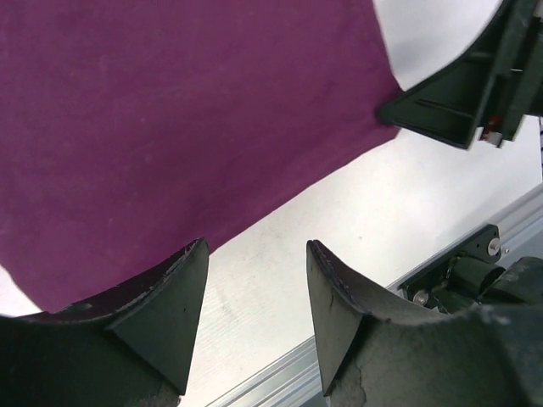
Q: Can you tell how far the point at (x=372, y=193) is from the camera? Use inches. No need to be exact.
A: I'd estimate 17 in.
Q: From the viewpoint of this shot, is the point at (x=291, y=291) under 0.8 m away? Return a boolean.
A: true
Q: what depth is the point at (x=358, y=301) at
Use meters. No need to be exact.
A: It's roughly 0.08 m from the lens.
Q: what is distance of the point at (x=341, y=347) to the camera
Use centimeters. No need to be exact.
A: Somewhere near 8 cm.
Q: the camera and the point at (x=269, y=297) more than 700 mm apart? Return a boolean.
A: false
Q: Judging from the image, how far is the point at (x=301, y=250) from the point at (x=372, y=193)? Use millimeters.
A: ~117 mm
